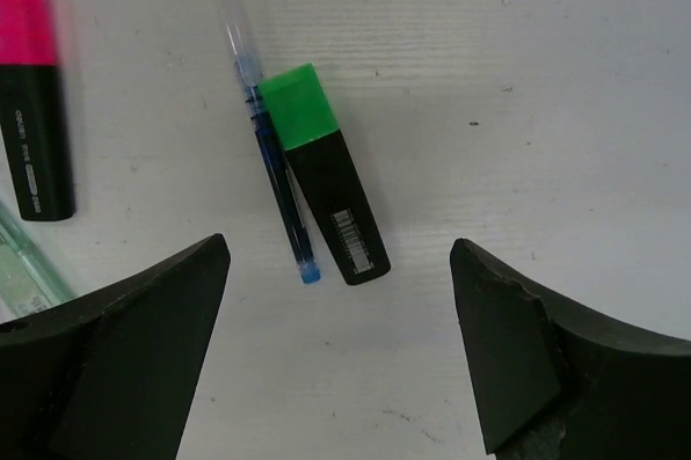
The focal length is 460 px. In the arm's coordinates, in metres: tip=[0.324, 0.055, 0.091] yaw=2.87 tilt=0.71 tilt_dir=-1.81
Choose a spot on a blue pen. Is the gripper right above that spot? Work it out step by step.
Blue pen: at (232, 6)
Going straight down, the gripper lands at: (347, 210)
Error right in the picture: about -0.053 m
Error up in the picture: about 0.091 m
Picture right, in the arm's axes = (cos(yaw), sin(yaw)) = (cos(2.87), sin(2.87)) = (-0.963, 0.268)
Picture up, in the arm's axes = (-sin(yaw), cos(yaw)) = (-0.268, -0.963)
Move = error right * picture right + error up * picture up = -0.053 * (-0.963, 0.268) + 0.091 * (-0.268, -0.963) = (0.027, -0.102) m
Goal = tip + move = (0.324, 0.055) + (0.027, -0.102) = (0.351, -0.047) m
Length of the move = sqrt(0.027^2 + (-0.102)^2) = 0.106 m
Lined up (within 0.02 m)? 0.106 >= 0.02, so no
